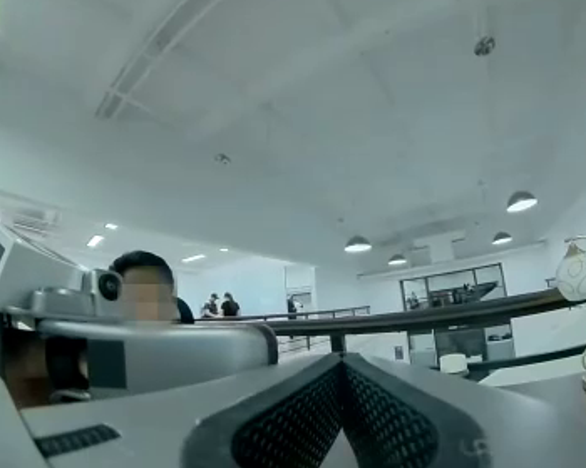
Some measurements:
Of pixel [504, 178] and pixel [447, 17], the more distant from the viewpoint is pixel [504, 178].
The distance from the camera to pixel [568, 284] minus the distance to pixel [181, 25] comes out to -1.47 m.
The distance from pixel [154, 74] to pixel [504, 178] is 5.58 m.
